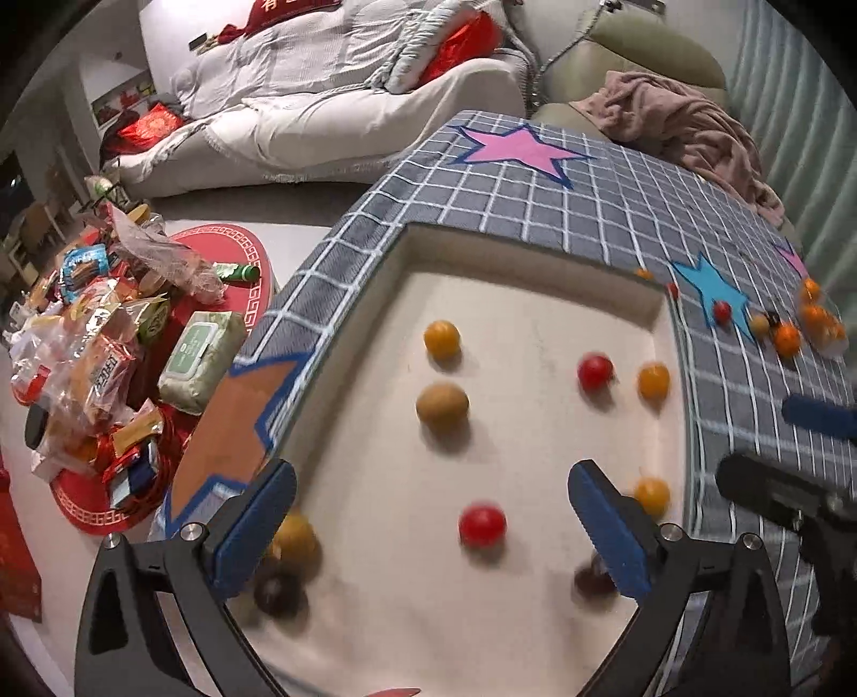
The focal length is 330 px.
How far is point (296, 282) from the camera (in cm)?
23.7
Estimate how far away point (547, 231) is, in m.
0.28
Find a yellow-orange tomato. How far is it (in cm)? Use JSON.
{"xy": [442, 337], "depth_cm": 19.4}
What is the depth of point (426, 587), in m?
0.14
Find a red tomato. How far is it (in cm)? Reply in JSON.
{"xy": [596, 369], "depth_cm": 17.6}
